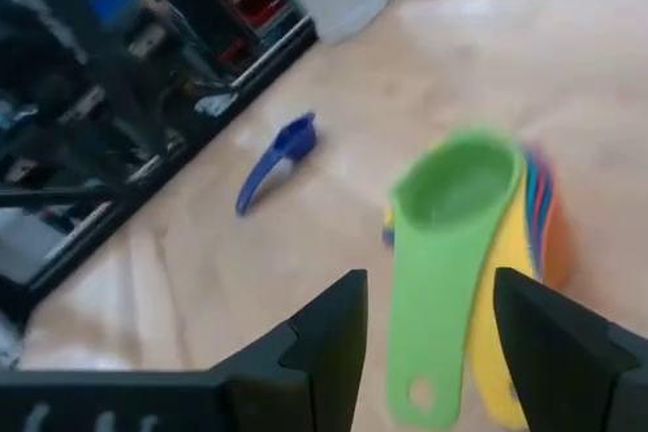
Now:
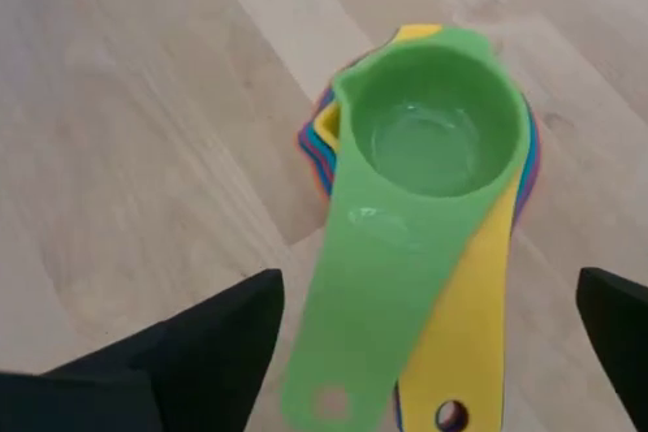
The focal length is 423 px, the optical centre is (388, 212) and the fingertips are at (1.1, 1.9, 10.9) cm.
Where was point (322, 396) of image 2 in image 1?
[412, 387]
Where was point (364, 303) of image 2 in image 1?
[422, 306]
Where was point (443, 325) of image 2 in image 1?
[487, 306]
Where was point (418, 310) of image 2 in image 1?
[460, 293]
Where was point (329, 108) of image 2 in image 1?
[390, 210]
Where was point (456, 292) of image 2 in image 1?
[490, 280]
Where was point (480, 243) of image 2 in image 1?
[501, 241]
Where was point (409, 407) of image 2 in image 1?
[487, 389]
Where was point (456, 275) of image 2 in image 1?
[487, 267]
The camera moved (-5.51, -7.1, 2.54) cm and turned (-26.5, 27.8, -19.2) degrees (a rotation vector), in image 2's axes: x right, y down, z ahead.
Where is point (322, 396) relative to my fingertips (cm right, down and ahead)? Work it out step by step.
In image 1: (412, 387)
Lens distortion: small
With the camera's turn undone = (412, 387) rotated by (26.5, -27.8, 19.2) degrees = (171, 151)
Shift in y = 151 − 396 = -245 px
Pixels from centre = 151 − 212 = -61 px
Depth = (focal length × move down − pixels from centre × move ahead) / shift = (423 × (-7.1) − (-61) × 2.54) / (-245) = (-3003.3 − (-154.94)) / (-245) = -2848.36 / (-245) = 11.6 cm
Right of the camera = (x − centre x) × depth / focal length = (322 − 388) × 11.6 / 423 = -1.8 cm
Down from the camera = (y − centre y) × depth / focal length = (396 − 212) × 11.6 / 423 = 5.0 cm
From the fingertips = (right, down, depth) − fingertips = (-1.8, 5.0, 11.6) − (1.1, 1.9, 10.9) = (-2.9, 3.1, 0.7) cm
Between the fingers? no
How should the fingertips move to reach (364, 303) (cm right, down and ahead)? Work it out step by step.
In image 1: (422, 306)
Lens distortion: small
With the camera's turn undone = (422, 306) rotated by (26.5, -27.8, 19.2) degrees = (205, 74)
Shift in y = 74 − 303 = -229 px
Pixels from centre = 74 − 212 = -138 px
Depth = (focal length × move down − pixels from centre × move ahead) / shift = (423 × (-7.1) − (-138) × 2.54) / (-229) = (-3003.3 − (-350.52)) / (-229) = -2652.78 / (-229) = 11.6 cm
Right of the camera = (x − centre x) × depth / focal length = (364 − 388) × 11.6 / 423 = -0.7 cm
Down from the camera = (y − centre y) × depth / focal length = (303 − 212) × 11.6 / 423 = 2.5 cm
From the fingertips = (right, down, depth) − fingertips = (-0.7, 2.5, 11.6) − (1.1, 1.9, 10.9) = (-1.8, 0.6, 0.7) cm
Between the fingers? yes
